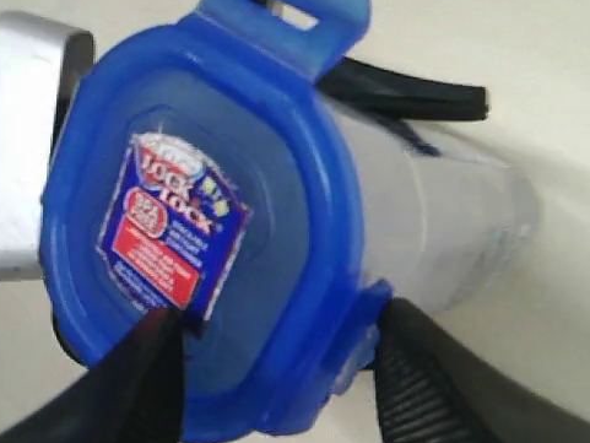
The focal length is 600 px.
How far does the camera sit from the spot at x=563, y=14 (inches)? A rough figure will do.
9 inches
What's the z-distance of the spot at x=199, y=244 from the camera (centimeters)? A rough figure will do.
11 centimeters
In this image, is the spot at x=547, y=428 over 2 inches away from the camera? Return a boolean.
true
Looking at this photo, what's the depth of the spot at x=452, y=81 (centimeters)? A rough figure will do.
25 centimeters
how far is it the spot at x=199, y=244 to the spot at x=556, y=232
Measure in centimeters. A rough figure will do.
17 centimeters
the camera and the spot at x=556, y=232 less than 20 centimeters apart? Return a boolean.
false
